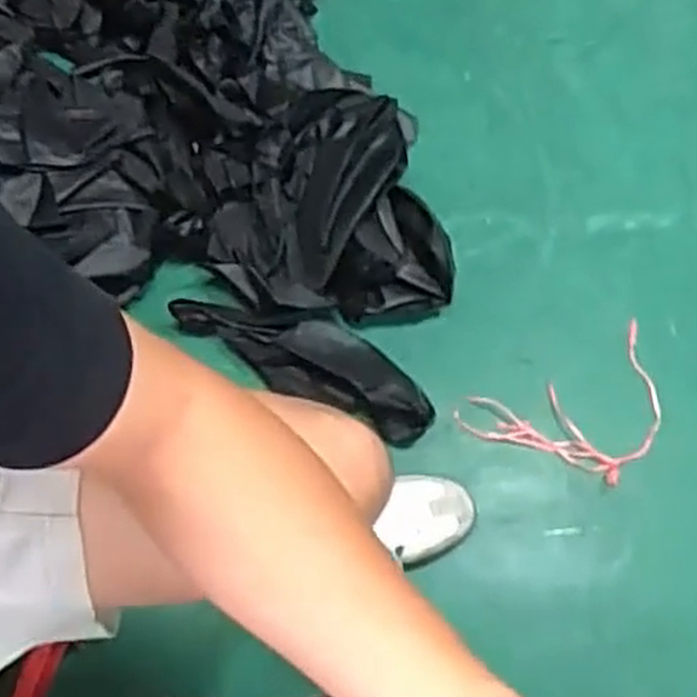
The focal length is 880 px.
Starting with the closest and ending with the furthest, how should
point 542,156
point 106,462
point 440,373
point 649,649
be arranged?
point 106,462, point 649,649, point 440,373, point 542,156

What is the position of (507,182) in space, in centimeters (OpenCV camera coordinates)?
(22.7, -23.9, 124.7)

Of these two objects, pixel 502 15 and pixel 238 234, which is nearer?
pixel 238 234

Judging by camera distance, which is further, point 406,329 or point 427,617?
point 406,329

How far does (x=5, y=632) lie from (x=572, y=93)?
110.9 cm

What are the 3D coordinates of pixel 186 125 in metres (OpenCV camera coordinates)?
(-0.225, -0.309, 1.192)

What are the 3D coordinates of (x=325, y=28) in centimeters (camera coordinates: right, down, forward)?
(-3.6, -50.1, 133.9)

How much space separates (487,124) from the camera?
4.232 ft

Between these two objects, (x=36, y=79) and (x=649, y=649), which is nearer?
(x=649, y=649)

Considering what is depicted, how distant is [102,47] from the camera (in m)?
1.214

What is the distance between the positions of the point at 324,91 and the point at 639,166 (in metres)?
0.483

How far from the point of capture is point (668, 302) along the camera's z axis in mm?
1193

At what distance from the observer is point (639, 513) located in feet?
3.503

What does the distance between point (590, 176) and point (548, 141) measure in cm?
8.2

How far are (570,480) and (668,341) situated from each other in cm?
24.7

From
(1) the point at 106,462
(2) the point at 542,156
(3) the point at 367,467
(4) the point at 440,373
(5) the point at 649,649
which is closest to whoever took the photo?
(1) the point at 106,462

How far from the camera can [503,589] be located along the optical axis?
104.5 centimetres

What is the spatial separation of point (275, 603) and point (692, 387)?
858 mm

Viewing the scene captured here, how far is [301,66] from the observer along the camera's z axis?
1.206m

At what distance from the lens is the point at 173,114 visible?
1.188 m

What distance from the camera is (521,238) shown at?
120.9 centimetres

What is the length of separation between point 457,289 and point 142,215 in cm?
42.0

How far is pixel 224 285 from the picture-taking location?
1113 millimetres
